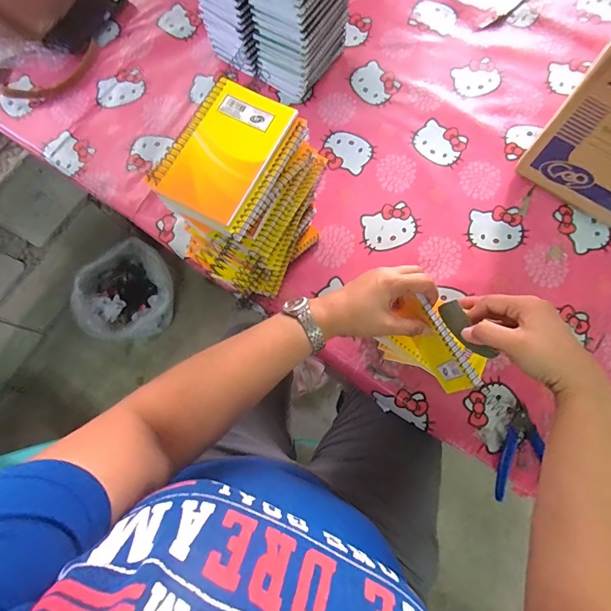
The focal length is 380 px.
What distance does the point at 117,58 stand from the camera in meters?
0.665

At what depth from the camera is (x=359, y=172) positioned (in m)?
0.601

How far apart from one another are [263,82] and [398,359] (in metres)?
0.505

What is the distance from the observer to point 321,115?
0.630 meters

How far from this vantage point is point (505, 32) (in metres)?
0.652

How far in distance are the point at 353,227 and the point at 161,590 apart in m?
0.485

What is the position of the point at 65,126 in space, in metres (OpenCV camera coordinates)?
(-0.398, -0.297, 0.637)

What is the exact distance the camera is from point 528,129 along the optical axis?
1.978 feet

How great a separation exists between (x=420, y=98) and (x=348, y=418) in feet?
1.740

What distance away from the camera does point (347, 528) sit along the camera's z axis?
350 millimetres

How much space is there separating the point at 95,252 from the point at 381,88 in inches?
37.82

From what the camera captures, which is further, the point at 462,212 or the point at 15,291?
the point at 15,291

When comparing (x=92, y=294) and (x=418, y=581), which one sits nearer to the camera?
(x=418, y=581)

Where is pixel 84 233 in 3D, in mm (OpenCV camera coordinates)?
(-629, -208, 1099)

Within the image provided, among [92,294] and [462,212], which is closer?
[462,212]

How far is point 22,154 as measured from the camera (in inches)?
33.90

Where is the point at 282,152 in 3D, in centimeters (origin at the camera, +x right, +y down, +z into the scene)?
(-2.1, -14.2, 35.5)

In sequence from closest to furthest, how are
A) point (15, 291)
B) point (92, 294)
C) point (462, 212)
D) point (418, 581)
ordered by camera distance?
1. point (418, 581)
2. point (462, 212)
3. point (15, 291)
4. point (92, 294)

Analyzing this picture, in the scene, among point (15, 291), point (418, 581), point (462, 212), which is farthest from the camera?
point (15, 291)

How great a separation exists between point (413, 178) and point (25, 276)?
0.997 metres

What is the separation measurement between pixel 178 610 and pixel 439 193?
57.8 centimetres

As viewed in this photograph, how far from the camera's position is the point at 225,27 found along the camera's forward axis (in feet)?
1.930

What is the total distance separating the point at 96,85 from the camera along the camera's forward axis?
648mm
